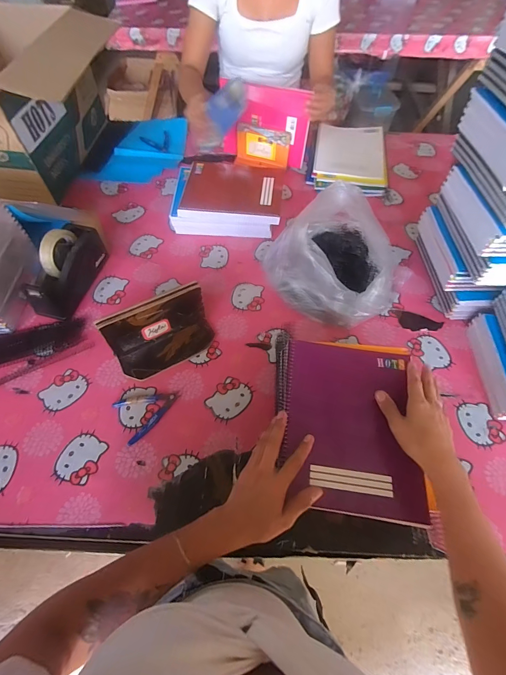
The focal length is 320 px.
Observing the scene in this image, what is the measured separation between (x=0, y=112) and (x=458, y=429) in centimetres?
116.5

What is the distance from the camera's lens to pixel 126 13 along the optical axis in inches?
73.73

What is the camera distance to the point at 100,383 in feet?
2.12

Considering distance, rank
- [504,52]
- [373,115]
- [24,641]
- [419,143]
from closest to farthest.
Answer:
[24,641] < [504,52] < [419,143] < [373,115]

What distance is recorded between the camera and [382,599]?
1234mm

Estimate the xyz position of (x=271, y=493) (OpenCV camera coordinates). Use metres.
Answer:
(0.024, 0.207, 0.431)

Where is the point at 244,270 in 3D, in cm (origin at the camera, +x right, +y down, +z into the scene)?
(-2.2, -16.8, 81.1)

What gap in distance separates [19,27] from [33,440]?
4.388 feet

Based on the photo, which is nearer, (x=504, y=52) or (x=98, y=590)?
(x=98, y=590)

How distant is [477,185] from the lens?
60.9 centimetres

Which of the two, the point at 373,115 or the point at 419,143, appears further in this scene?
the point at 373,115

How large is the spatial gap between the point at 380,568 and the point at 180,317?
128.8 cm

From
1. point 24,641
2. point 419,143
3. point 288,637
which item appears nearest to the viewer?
point 288,637

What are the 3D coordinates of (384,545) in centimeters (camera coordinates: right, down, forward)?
(20.8, 33.0, 51.9)

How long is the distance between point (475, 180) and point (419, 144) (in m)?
0.66

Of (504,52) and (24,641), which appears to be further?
(504,52)

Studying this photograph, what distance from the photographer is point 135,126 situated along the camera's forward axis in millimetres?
1149

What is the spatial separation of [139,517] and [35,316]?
19.68 inches

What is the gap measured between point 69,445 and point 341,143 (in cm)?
112.5

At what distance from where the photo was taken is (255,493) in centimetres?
43.9

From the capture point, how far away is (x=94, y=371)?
65.9 centimetres

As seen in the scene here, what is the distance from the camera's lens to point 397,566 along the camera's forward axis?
1.26 m

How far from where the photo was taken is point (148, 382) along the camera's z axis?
647mm
